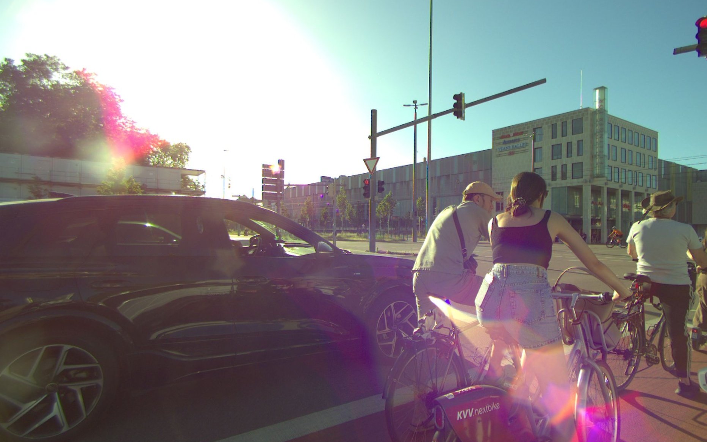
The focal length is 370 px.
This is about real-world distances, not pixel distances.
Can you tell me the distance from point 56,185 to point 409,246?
48968mm

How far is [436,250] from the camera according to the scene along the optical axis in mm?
2504

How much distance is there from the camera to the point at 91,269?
2501 mm

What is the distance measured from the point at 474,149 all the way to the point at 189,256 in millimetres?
80366

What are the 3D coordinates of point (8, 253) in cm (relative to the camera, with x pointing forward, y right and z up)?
(245, -226, -21)

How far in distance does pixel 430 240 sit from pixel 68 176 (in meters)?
49.0

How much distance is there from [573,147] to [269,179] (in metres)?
53.0

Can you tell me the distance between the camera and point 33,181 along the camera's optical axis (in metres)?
36.0

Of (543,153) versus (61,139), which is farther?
(543,153)

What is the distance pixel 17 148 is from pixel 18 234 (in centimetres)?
5724

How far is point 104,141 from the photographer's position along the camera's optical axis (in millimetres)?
49727

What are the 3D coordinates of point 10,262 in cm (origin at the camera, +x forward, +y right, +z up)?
(240, -220, -26)

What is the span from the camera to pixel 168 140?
63621 mm

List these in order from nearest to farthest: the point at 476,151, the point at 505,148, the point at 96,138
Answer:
the point at 96,138
the point at 505,148
the point at 476,151

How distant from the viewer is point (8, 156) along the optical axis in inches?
1479

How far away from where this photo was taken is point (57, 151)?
45.0 m

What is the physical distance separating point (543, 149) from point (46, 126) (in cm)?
7577

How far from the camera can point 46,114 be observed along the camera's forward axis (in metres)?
49.5

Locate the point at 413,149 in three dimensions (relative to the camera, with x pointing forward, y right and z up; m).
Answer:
(40.72, 6.53, 7.45)

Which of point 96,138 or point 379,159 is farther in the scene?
point 96,138

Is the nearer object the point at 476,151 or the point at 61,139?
the point at 61,139

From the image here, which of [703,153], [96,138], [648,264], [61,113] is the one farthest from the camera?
[96,138]

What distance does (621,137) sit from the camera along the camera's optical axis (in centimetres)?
6697
